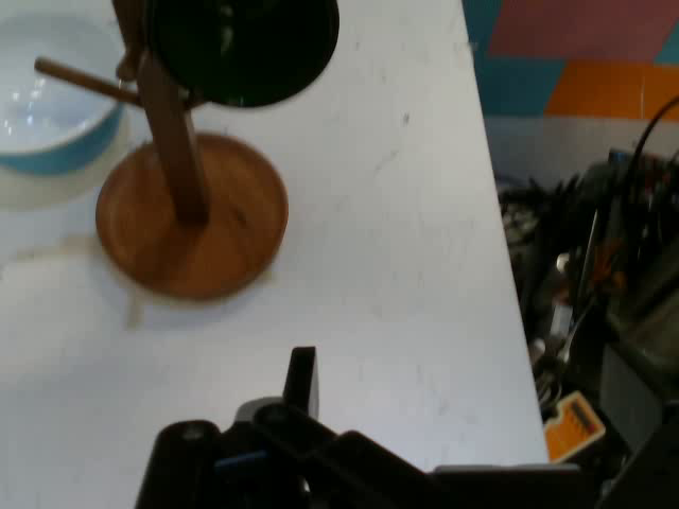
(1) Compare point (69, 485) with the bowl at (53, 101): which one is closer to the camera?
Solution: Point (69, 485)
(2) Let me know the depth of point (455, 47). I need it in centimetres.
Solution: About 62.0 centimetres
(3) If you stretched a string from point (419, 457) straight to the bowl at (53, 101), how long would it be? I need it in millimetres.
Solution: About 424 millimetres
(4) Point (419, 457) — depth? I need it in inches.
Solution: About 17.2 inches
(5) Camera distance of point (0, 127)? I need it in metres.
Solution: About 0.544 metres
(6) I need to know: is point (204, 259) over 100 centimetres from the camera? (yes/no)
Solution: No
